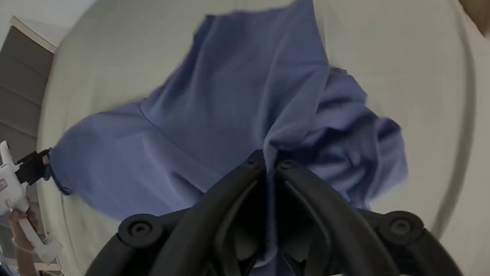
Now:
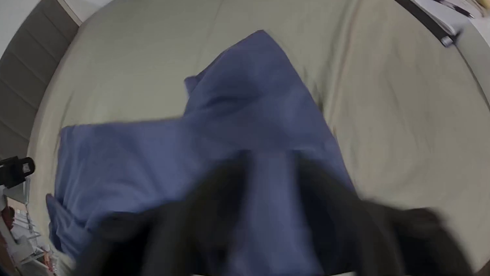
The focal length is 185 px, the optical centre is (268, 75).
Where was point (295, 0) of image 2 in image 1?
[387, 94]
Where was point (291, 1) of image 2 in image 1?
[380, 98]
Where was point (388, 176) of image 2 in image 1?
out of view
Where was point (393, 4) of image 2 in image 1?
out of view
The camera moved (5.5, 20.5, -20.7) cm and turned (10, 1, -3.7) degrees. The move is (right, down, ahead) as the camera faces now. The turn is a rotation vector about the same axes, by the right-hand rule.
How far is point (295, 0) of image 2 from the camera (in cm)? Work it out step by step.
Same point in image 1: (387, 94)
Lens distortion: too large to triangulate
Depth ≈ 35.7 cm
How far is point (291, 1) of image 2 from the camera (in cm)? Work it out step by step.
Same point in image 1: (380, 98)
Lens distortion: too large to triangulate
Depth ≈ 35.6 cm
